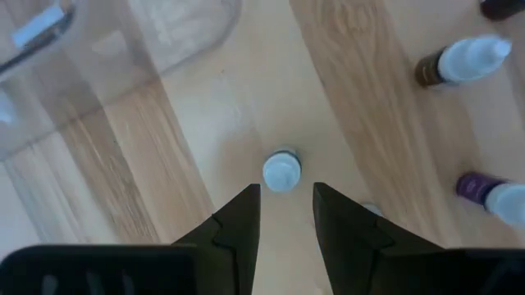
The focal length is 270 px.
Query: What forward advance puts the fingertips level with the small bottle located at (x=471, y=58) in centimetres? Digits only.
Result: 1.5
Query: How much up-down offset separates the small bottle located at (x=471, y=58) from the TCP's approach line in the tool frame in centimetres? Digits only. Use signs: + is down.
Result: -5.4
Query: Which way is the small bottle located at (x=471, y=58) from the gripper, left or right?
Result: right
